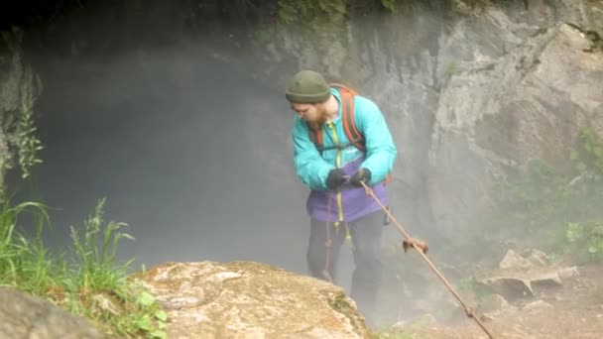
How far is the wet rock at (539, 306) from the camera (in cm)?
656.6
